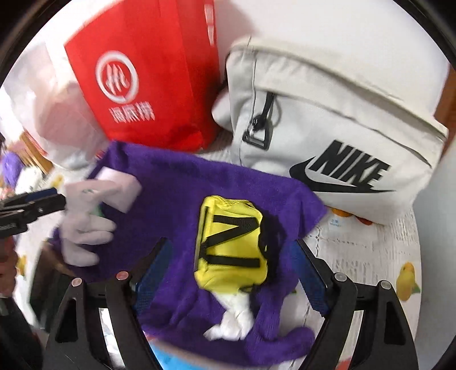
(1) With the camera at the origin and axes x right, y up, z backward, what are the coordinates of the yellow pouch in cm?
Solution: 0.0, -5.0, -16.6
